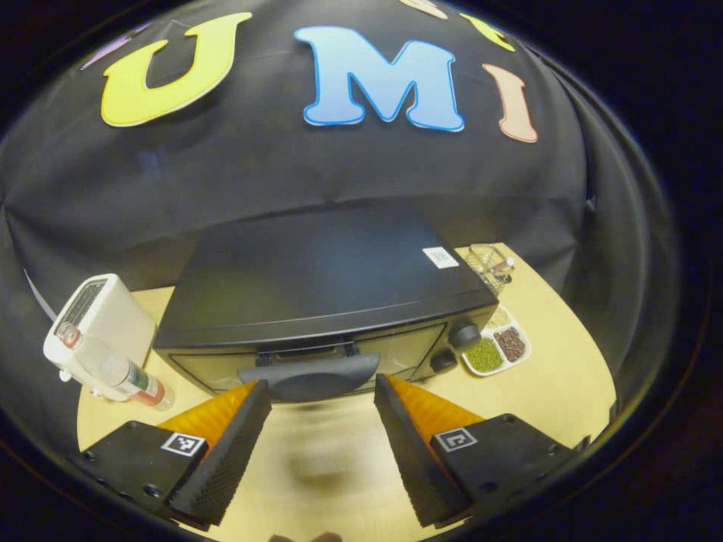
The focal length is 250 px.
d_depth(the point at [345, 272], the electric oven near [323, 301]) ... 3 centimeters
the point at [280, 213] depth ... 48 centimeters
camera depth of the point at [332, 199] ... 50 centimeters
